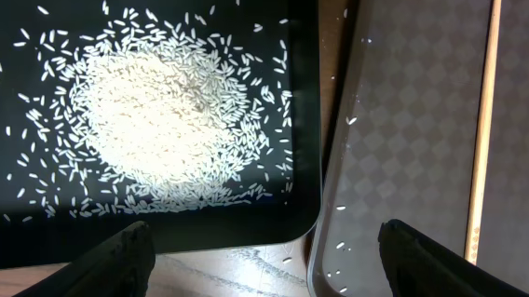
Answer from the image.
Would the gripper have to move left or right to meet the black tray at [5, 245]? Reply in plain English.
The black tray at [5, 245] is positioned to the gripper's left.
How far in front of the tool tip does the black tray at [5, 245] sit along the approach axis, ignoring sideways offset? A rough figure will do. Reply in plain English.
Projected onto the approach axis, the distance from the fingertips to the black tray at [5, 245] comes to 7 cm.
